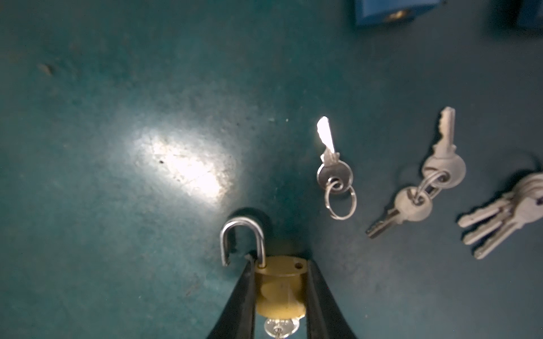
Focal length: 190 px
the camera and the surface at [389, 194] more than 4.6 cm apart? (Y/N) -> Y
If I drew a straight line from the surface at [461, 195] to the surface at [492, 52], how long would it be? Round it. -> 5 cm
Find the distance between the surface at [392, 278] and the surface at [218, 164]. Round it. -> 10 cm
